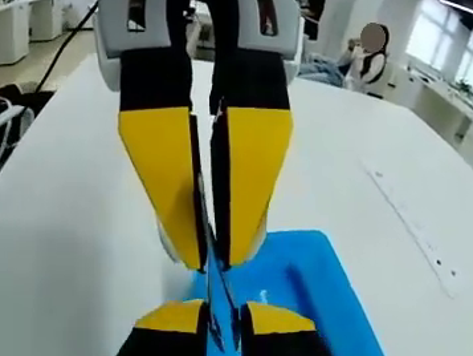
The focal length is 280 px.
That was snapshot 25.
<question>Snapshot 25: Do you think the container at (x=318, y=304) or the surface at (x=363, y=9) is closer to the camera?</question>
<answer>The container at (x=318, y=304)</answer>
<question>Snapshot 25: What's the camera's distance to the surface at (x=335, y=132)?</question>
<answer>About 0.6 meters</answer>
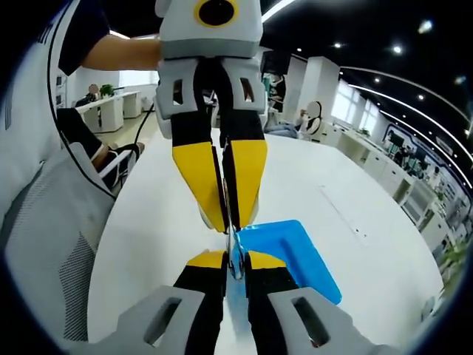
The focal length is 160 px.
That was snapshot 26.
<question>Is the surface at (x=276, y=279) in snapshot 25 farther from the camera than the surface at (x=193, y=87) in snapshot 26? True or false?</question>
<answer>True</answer>
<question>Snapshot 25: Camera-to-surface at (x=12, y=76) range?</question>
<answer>About 2.0 meters</answer>
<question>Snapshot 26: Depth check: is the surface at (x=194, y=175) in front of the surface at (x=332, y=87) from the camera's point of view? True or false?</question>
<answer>True</answer>
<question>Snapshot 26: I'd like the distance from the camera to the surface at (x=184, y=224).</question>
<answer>About 0.3 meters</answer>
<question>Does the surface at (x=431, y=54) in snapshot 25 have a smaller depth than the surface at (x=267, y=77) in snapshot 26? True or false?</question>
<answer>False</answer>
